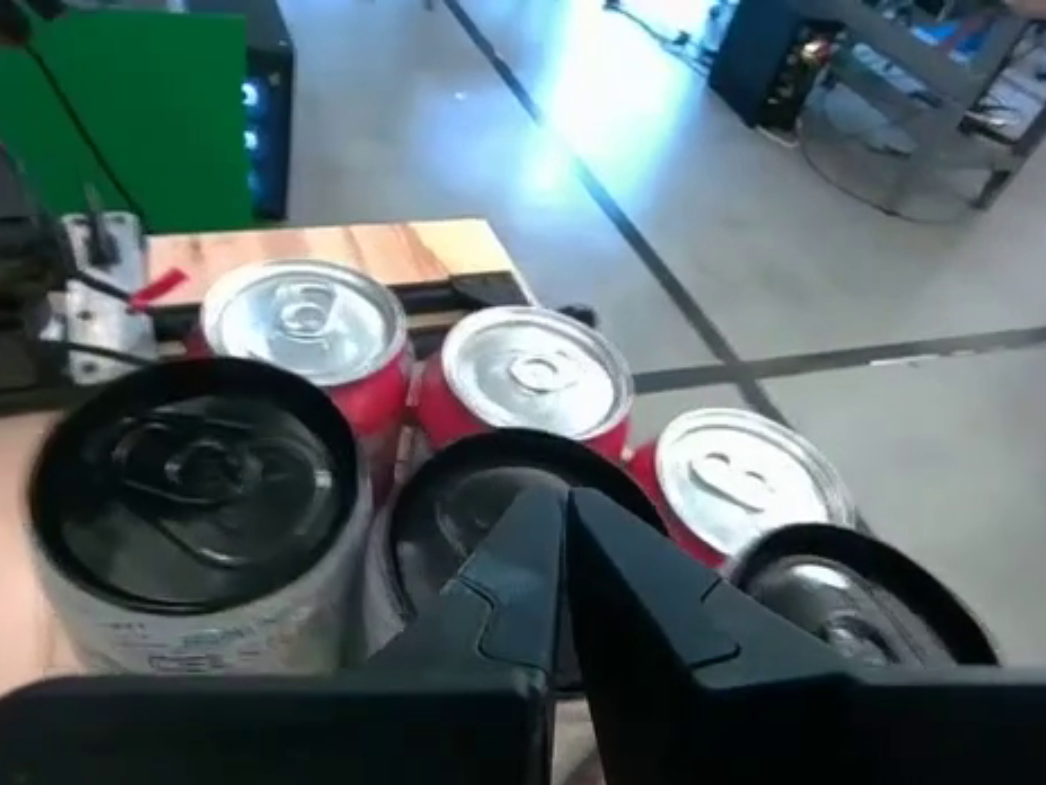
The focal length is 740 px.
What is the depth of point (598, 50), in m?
3.44
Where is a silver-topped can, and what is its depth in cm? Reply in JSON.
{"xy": [740, 481], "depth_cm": 20.1}
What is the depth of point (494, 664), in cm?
5.9
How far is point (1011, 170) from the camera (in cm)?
298.6
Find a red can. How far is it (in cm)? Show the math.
Location: (298, 314)
Edges: (240, 268), (404, 413)
Apparent span = √((404 - 240)² + (413 - 268)²) = 219 px
Real span ≈ 6.4 cm
Distance from the camera = focal length · real span / apparent span = 740 · 6.4 / 219 = 21.6 cm
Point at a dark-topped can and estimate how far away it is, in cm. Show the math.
Location: (199, 495)
Edges: (30, 516), (370, 516)
Apparent span = 370 - 30 = 340 px
Real span ≈ 5.3 cm
Distance from the camera = focal length · real span / apparent span = 740 · 5.3 / 340 = 11.5 cm
